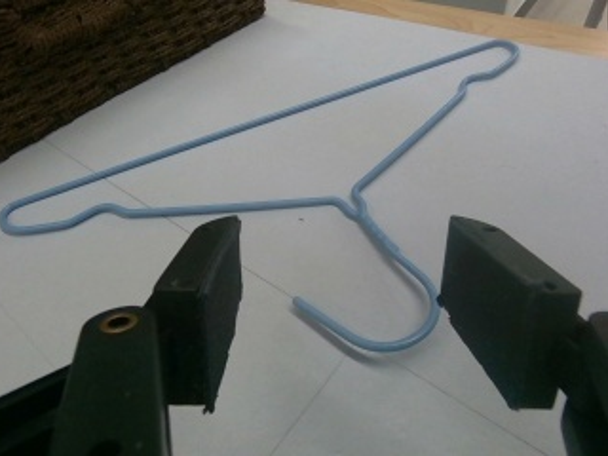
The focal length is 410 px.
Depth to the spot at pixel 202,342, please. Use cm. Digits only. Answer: 7.2
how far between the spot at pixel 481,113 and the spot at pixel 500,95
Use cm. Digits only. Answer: 2.7
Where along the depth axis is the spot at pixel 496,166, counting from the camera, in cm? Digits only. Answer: 24.5
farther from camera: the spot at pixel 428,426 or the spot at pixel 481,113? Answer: spot at pixel 481,113
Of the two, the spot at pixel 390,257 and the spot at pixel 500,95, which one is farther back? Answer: spot at pixel 500,95
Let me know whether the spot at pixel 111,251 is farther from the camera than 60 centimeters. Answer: no
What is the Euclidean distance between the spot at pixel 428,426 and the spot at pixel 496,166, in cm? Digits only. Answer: 15.9
